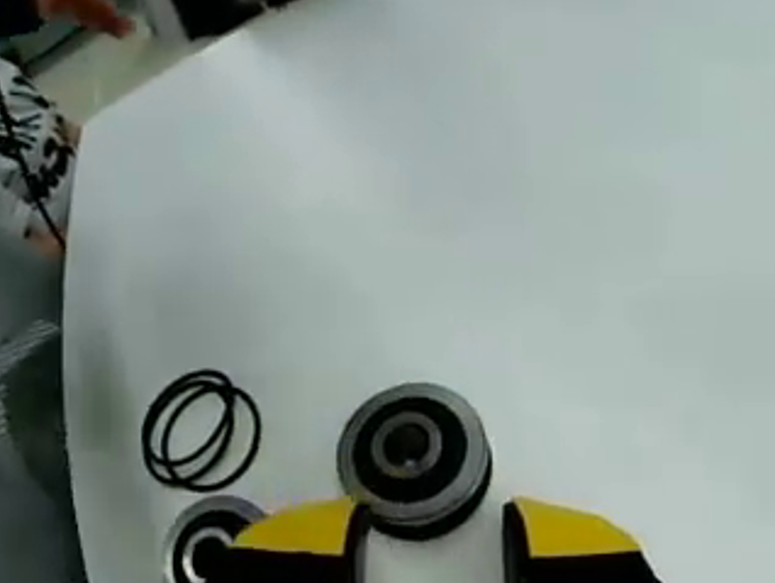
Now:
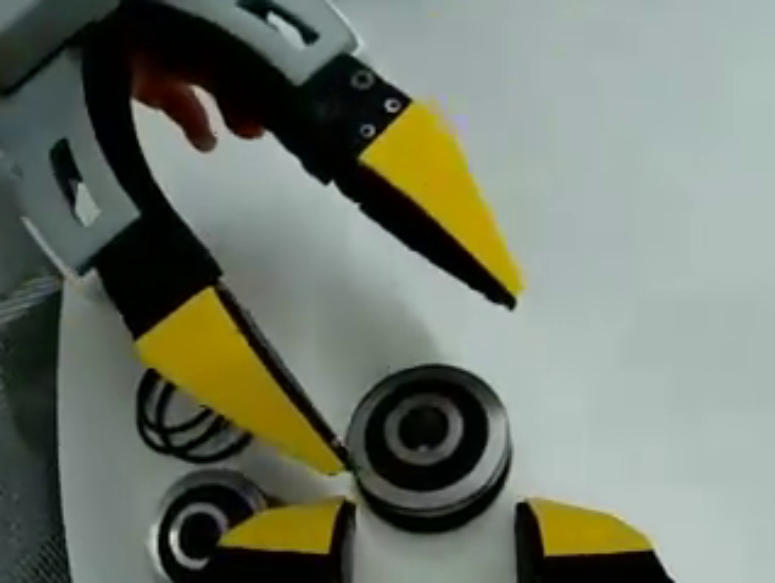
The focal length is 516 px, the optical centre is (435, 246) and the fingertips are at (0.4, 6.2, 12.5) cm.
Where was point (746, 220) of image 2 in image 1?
[716, 212]
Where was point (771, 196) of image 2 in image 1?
[740, 186]
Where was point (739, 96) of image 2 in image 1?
[704, 90]
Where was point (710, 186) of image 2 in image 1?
[678, 180]
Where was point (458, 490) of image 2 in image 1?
[443, 499]
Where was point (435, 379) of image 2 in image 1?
[415, 397]
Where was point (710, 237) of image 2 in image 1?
[679, 231]
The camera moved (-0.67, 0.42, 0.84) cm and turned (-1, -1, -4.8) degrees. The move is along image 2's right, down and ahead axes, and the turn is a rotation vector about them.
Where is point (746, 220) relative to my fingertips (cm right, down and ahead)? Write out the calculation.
In image 1: (716, 212)
Lens distortion: too large to triangulate
Depth by eye ≈ 17.8 cm
Right of the camera ≈ 12.4 cm
Down from the camera ≈ -1.0 cm
Offset = (right, down, depth) − fingertips = (12.4, -1.0, 17.8) − (0.4, 6.2, 12.5) = (12.0, -7.2, 5.3) cm
Between the fingers? no
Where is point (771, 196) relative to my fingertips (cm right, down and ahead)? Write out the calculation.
In image 1: (740, 186)
Lens distortion: too large to triangulate
Depth by eye ≈ 18.5 cm
Right of the camera ≈ 14.3 cm
Down from the camera ≈ -2.1 cm
Offset = (right, down, depth) − fingertips = (14.3, -2.1, 18.5) − (0.4, 6.2, 12.5) = (13.9, -8.3, 6.0) cm
Between the fingers? no
